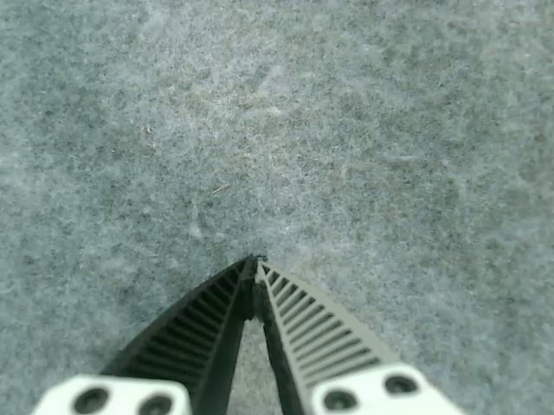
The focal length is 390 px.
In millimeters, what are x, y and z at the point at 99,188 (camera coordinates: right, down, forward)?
(-63, -6, 139)

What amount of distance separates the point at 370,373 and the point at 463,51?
0.12 metres

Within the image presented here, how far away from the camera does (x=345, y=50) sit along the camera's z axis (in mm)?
144

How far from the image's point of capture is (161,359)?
0.08 m

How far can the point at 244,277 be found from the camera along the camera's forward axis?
0.382 ft

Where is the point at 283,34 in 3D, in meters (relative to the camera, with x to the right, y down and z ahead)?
(0.002, -0.063, 0.145)

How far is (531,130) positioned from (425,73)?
1.68 inches

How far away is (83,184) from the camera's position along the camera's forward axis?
139 mm

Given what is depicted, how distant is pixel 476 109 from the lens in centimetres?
14.1

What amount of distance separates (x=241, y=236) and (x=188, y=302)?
0.04 m

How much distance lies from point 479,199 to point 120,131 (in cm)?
12.9

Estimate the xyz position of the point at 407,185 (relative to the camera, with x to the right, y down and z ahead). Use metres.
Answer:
(0.046, -0.007, 0.138)

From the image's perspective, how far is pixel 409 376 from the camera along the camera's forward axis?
70mm

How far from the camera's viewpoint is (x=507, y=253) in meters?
0.14

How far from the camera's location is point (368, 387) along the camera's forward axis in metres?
0.07

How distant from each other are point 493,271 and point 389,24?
96mm

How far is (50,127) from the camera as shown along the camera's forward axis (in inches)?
5.58
